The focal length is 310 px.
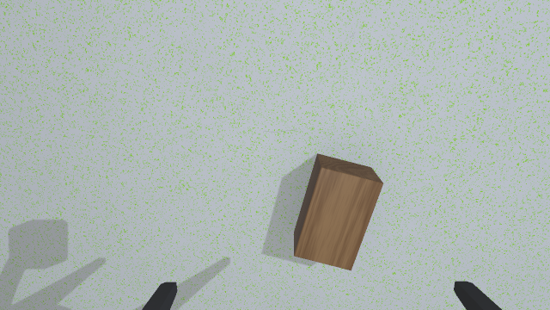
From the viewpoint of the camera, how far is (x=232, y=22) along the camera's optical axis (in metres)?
0.223

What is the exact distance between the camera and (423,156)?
0.789 feet

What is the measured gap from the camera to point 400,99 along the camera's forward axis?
0.755 ft

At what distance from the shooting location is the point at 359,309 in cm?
28.1

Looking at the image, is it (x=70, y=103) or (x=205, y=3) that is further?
(x=70, y=103)

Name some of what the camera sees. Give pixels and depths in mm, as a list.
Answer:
- block (336,212): 219 mm

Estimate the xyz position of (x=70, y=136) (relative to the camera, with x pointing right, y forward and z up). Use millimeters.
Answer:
(-165, 254, 15)

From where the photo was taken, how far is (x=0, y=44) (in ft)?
0.779

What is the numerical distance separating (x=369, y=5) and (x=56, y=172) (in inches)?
10.99

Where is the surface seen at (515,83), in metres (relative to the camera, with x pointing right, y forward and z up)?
(0.170, 0.222, 0.051)

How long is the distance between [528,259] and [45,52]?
16.37 inches

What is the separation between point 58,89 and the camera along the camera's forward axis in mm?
244

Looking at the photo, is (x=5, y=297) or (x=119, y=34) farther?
(x=5, y=297)

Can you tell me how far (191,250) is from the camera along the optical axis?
0.276 meters

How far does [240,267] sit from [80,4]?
24.0cm

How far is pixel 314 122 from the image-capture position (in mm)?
239

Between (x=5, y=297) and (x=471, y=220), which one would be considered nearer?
(x=471, y=220)

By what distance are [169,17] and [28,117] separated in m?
0.143
